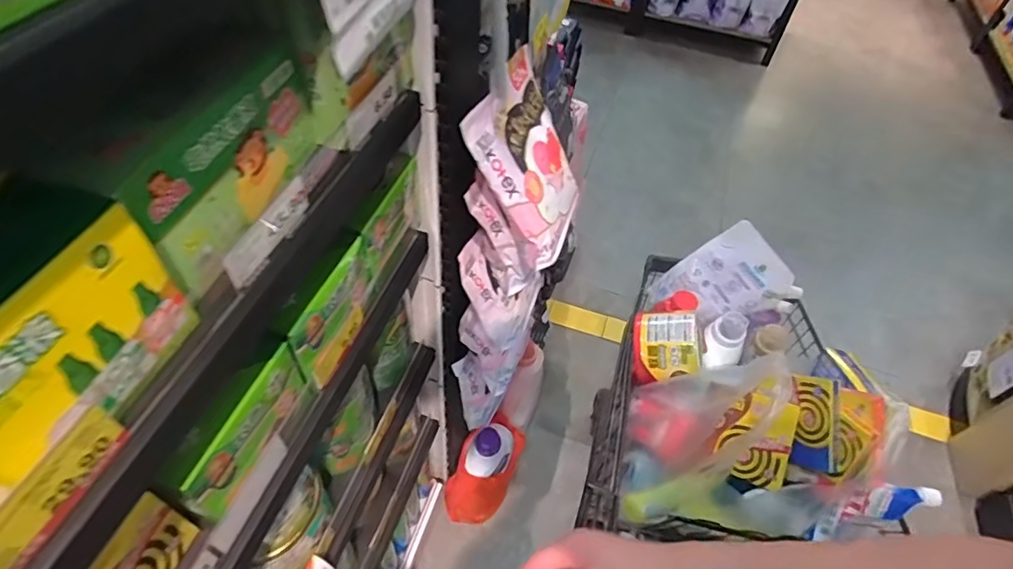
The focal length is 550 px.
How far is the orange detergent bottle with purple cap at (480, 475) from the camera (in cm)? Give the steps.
Edges: (504, 415), (456, 522)
Actual span ~ 29.7 cm
Span in pixels = sqrt((504 - 456)**2 + (522 - 415)**2) = 117 px
Distance from the camera = focal length * actual span / span in pixels = 550 * 29.7 / 117 = 139.6 cm
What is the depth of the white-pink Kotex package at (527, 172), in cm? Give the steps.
Edges: (524, 45), (536, 270)
Actual span ~ 28.5 cm
Span in pixels = sqrt((536 - 524)**2 + (270 - 45)**2) = 225 px
Distance from the camera = focal length * actual span / span in pixels = 550 * 28.5 / 225 = 69.7 cm
